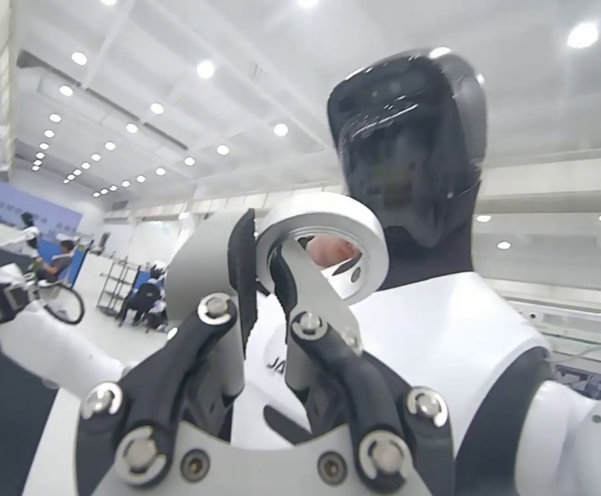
1. How much is the distance from pixel (589,363) to pixel (199,159), in feet?
approx. 28.6 feet
2. closest to cam between pixel (305,16) and pixel (59,445)?
pixel (59,445)
3. What depth does the camera see pixel (199,159) at, in feet?
approx. 24.2 feet
4. 13 feet — is pixel (589,363) closer than that to the camera?
no
5. In three-dimensional space, how far apart are pixel (528,104) and pixel (437,367), in feet?
approx. 19.2 feet
6. Tell me how far into the scene pixel (152,149) sits, measured from the camera. I need it in feet.
approx. 23.4 feet
